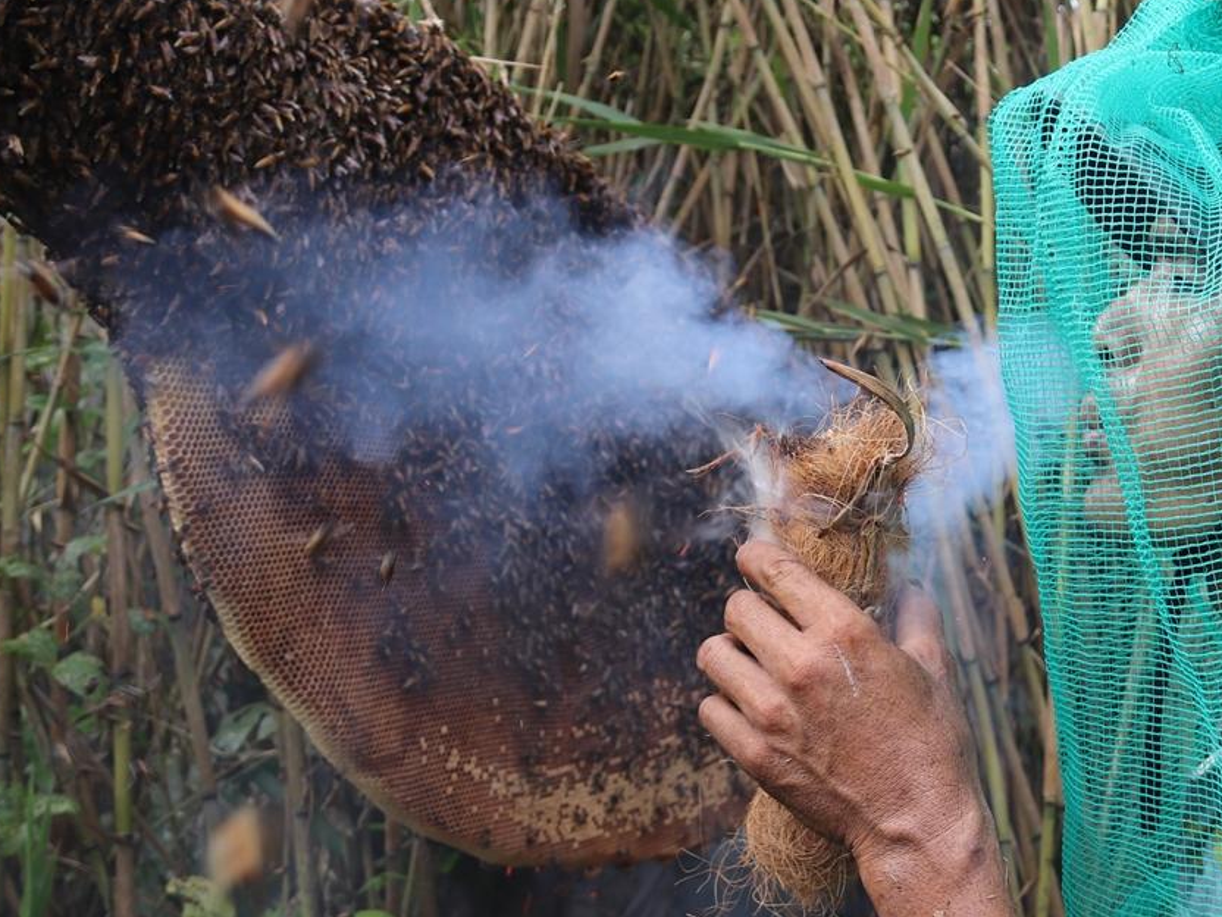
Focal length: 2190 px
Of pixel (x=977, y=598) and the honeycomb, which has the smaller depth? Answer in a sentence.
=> Comparing pixel (x=977, y=598) with the honeycomb, the nearer to the camera is the honeycomb.
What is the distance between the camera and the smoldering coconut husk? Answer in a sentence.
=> The scene depth at the smoldering coconut husk is 92.6 centimetres.
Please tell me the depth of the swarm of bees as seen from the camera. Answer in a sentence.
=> The z-distance from the camera to the swarm of bees is 94.9 centimetres.
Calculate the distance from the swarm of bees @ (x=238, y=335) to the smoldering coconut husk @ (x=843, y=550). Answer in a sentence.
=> The distance of the swarm of bees @ (x=238, y=335) from the smoldering coconut husk @ (x=843, y=550) is about 27.8 centimetres.
